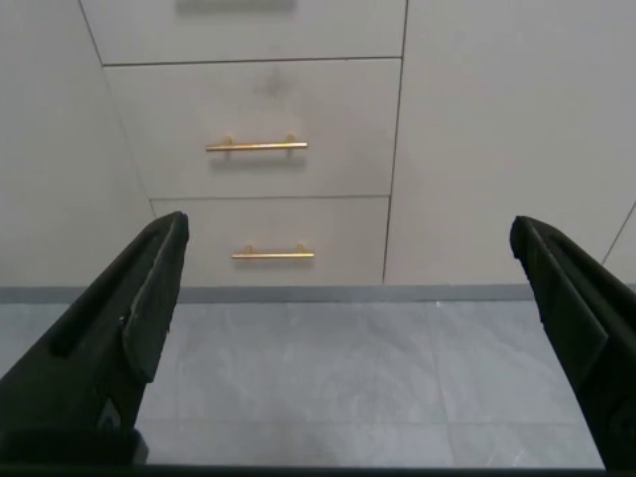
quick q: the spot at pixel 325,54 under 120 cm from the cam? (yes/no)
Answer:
Yes.
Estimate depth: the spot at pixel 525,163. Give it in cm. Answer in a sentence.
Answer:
From the lens, the spot at pixel 525,163 is about 66.9 cm away.
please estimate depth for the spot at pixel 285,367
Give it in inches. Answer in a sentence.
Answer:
In this image, the depth of the spot at pixel 285,367 is roughly 33.9 in.
